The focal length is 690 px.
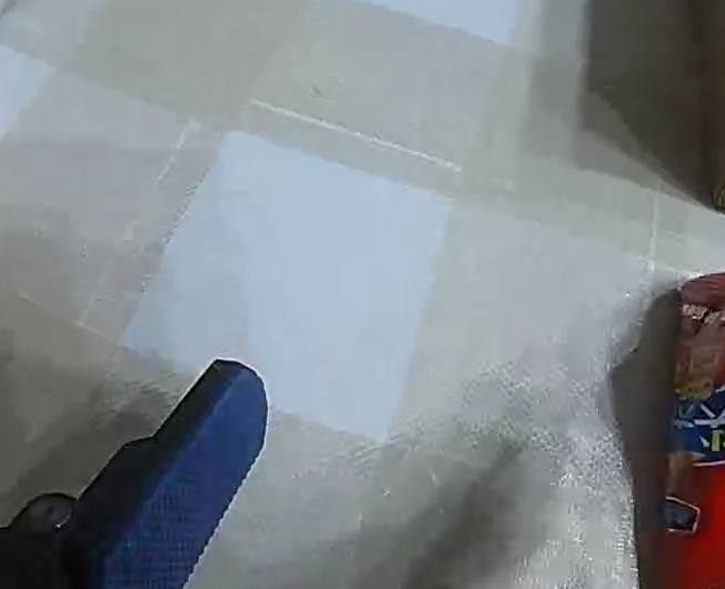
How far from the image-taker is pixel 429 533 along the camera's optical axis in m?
0.18

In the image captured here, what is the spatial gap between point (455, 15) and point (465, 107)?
5.3 cm

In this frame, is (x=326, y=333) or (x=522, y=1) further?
(x=522, y=1)

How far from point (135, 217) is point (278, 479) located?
9.7 cm

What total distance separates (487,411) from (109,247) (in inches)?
5.15

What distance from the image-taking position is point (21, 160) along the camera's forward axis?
22.9 centimetres

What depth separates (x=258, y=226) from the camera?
224 mm

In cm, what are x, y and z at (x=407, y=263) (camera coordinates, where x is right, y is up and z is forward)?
(1.5, 1.0, 22.1)

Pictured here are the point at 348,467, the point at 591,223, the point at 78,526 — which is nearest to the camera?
the point at 78,526

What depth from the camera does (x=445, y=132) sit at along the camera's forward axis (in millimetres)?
244

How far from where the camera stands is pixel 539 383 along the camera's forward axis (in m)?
0.20

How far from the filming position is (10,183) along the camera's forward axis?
22.4 centimetres

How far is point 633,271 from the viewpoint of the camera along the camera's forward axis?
222 millimetres

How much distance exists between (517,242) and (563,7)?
0.13 metres

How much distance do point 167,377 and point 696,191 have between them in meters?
0.20

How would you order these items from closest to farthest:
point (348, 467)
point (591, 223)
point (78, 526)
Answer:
point (78, 526), point (348, 467), point (591, 223)

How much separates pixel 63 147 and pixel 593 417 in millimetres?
204

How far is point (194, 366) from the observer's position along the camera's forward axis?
202 mm

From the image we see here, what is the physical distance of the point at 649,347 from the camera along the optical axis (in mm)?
210

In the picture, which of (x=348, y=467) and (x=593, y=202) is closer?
(x=348, y=467)

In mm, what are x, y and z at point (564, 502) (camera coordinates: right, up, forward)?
(55, -62, 188)

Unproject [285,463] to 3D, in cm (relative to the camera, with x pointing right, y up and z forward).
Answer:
(-2.4, -4.8, 19.1)

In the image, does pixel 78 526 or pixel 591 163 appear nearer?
pixel 78 526
